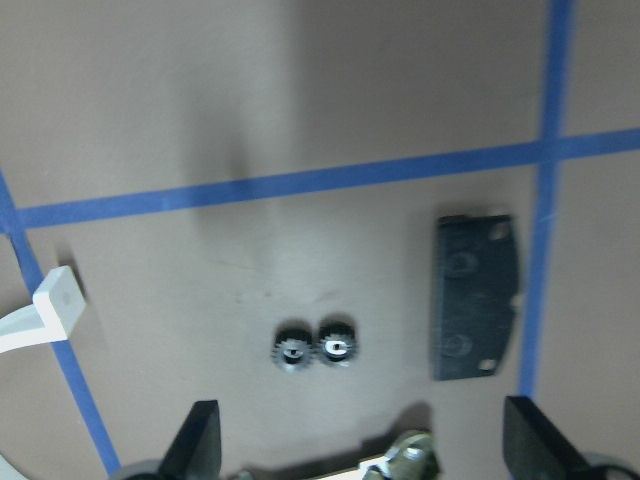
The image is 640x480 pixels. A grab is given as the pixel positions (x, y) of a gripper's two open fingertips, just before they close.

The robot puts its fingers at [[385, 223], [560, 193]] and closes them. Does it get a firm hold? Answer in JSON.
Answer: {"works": false, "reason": "off_balance"}

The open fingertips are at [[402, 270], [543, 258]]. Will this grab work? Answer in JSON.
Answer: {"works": true}

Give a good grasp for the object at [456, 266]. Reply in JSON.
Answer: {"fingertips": [[407, 302], [534, 292]]}

